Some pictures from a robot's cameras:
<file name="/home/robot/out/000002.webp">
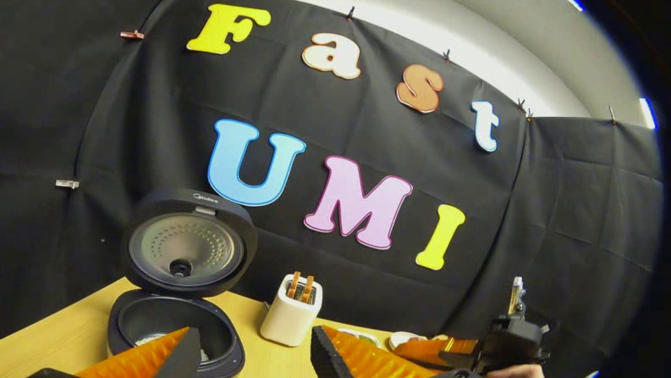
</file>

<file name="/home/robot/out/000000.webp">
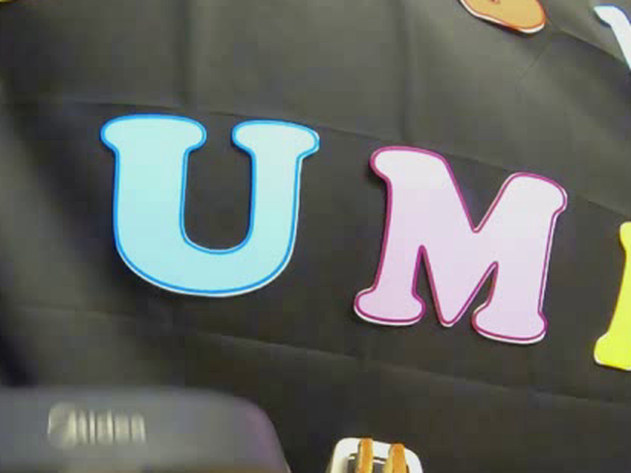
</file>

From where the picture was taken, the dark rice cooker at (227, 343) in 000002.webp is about 14.8 inches away.
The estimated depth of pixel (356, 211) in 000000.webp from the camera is 31.1 inches.
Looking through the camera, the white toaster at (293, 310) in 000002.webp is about 25.1 inches away.
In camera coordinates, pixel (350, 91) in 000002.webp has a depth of 40.5 inches.
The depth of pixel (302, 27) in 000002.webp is 39.3 inches.
